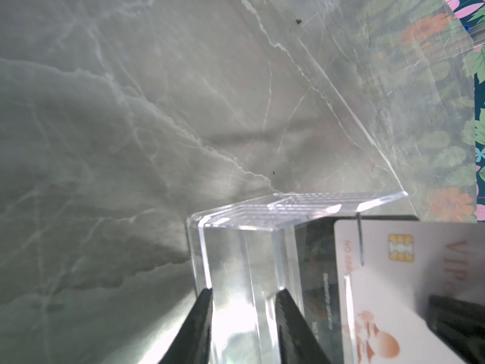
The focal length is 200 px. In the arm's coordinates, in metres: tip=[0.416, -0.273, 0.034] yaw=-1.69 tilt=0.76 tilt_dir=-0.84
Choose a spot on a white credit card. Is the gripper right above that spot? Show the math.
White credit card: pixel (407, 283)
Where the gripper would land: (223, 284)
Gap right in the picture ~ 0.054 m
Gap up in the picture ~ 0.010 m
Picture right, in the arm's axes = (cos(yaw), sin(yaw)) = (cos(-1.69), sin(-1.69)) = (-0.119, -0.993)
Picture up, in the arm's axes = (-sin(yaw), cos(yaw)) = (0.993, -0.119)
Move = gap right * picture right + gap up * picture up = 0.054 * (-0.119, -0.993) + 0.010 * (0.993, -0.119) = (0.004, -0.055) m
New position = tip + move = (0.416, -0.273) + (0.004, -0.055) = (0.420, -0.328) m
Length of the move = sqrt(0.004**2 + (-0.055)**2) = 0.055 m
Lined up (within 0.02 m)? 0.055 >= 0.02, so no
